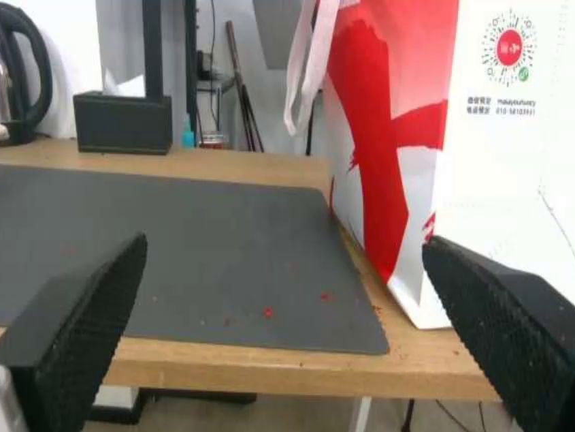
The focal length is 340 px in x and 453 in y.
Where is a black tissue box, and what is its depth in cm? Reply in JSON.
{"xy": [113, 125], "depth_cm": 76.2}
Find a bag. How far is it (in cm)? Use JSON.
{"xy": [445, 99], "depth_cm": 27.8}
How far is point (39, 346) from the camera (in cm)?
6.9
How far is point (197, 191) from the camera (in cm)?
59.9
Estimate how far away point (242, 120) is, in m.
2.737
